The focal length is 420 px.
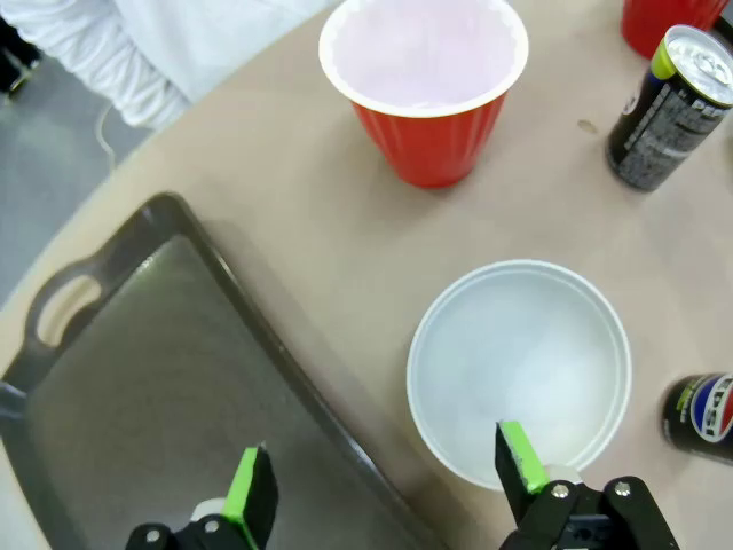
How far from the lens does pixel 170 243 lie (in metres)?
0.26

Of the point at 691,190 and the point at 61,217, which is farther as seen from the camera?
the point at 61,217

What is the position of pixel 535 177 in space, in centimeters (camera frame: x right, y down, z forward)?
(12.4, -7.4, 26.5)

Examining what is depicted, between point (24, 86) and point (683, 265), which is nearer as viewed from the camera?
point (683, 265)

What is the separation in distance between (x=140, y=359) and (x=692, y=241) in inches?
16.14

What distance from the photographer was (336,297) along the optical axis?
0.835 ft

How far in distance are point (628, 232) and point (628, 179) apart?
3.8cm

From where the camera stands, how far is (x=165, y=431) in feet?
0.77

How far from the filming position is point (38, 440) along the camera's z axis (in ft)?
0.78

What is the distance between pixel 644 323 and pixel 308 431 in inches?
9.16

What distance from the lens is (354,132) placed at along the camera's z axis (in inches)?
10.98

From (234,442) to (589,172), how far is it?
12.00 inches

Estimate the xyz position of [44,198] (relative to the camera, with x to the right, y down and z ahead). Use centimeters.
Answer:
(-121.0, -32.9, 125.9)

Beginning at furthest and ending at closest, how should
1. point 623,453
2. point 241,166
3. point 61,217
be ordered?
1. point 61,217
2. point 241,166
3. point 623,453

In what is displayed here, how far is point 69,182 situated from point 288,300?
1490 mm

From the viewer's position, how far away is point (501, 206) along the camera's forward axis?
0.26 metres

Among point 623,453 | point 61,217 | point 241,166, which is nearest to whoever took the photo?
point 623,453

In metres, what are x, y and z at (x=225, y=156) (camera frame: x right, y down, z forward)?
(-0.097, -0.093, 0.284)

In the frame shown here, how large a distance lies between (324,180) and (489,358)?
155mm

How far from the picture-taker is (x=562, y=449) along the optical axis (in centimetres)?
20.7

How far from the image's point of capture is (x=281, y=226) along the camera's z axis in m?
0.27

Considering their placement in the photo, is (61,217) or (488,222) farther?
(61,217)

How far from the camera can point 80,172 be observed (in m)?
1.26
